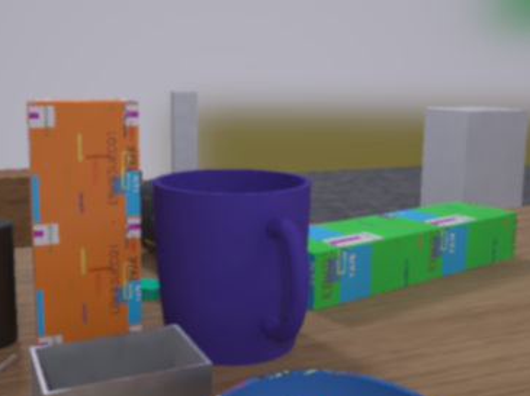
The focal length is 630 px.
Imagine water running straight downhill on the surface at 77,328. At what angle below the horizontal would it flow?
90°
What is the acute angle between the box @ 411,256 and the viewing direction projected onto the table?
52°
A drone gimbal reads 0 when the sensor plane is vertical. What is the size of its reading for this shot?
11°
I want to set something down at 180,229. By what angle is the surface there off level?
88°
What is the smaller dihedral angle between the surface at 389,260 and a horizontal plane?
90°
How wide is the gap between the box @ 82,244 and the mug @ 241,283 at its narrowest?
0.011 metres
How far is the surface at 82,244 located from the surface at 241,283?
0.086 metres
